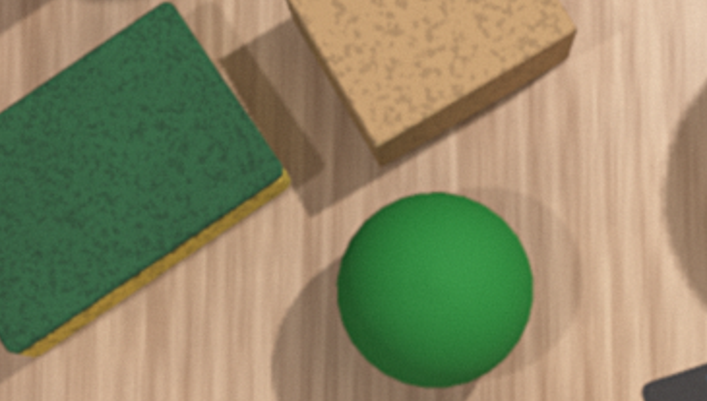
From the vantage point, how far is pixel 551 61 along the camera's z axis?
1.668 ft

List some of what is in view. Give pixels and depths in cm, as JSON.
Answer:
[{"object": "sponge", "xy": [95, 183], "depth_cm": 49.5}]

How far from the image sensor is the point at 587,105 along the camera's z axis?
51.9cm

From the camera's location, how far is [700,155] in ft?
1.690

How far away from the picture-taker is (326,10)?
488 mm

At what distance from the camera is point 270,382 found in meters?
0.512

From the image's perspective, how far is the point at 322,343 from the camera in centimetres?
51.3
